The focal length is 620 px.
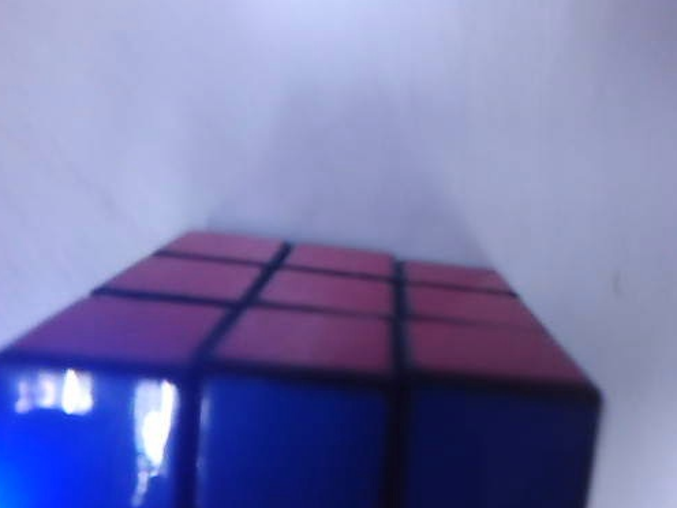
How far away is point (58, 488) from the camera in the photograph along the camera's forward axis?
0.064 metres

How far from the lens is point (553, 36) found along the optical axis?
0.347 ft

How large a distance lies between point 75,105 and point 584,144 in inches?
3.70

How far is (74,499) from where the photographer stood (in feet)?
0.211

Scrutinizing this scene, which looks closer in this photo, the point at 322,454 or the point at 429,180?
the point at 322,454

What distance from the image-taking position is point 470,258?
115 mm

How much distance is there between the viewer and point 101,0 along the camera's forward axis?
11.4cm

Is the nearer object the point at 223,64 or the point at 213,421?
the point at 213,421

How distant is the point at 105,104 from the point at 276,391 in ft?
0.261

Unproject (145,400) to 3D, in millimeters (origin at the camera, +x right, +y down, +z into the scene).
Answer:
(-19, 14, 62)

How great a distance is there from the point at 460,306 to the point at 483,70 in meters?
0.045

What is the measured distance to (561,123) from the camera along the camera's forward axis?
4.27 inches

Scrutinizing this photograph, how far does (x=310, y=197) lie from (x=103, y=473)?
0.065 meters

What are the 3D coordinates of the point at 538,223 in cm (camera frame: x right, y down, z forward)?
(3.7, -0.6, 11.3)

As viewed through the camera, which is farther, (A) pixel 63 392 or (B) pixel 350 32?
(B) pixel 350 32

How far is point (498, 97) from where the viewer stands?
4.29 inches

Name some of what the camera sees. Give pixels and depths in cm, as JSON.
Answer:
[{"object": "cube", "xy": [315, 402], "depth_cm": 6.1}]

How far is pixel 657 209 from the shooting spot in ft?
0.359
